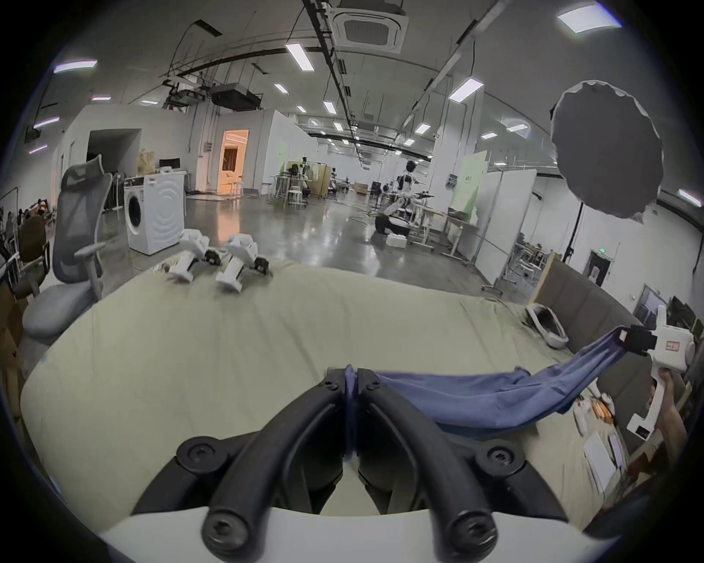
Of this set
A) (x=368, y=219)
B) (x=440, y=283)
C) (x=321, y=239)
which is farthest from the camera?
(x=368, y=219)

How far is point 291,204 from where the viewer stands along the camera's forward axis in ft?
17.488

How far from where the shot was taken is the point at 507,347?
0.617 m

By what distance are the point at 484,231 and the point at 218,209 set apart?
5469mm

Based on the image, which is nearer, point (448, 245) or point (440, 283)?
point (440, 283)

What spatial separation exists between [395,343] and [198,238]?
2.558ft

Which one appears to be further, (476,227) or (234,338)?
(476,227)

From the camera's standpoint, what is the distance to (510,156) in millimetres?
4822

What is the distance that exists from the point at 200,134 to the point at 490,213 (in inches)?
320.49

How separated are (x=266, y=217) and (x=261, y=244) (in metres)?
1.578

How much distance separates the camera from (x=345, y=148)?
6.180 meters

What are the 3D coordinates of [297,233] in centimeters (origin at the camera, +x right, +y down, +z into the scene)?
(-86.5, -78.7, 320.0)

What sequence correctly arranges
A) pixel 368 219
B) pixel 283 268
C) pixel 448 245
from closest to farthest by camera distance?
pixel 283 268 < pixel 448 245 < pixel 368 219

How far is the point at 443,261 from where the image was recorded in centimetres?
334.2

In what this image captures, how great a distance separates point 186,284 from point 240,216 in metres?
3.666

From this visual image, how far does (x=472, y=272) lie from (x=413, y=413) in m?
3.711

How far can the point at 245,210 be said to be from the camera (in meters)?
4.077

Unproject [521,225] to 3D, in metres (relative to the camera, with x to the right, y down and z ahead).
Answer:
(2.229, -0.743, 2.076)

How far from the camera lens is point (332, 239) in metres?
3.220

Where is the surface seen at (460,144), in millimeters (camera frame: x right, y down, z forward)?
(3128, -3999, 4625)

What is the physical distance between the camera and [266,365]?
1.339 feet

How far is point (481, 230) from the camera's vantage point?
10.566 feet

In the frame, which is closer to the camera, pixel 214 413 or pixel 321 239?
pixel 214 413
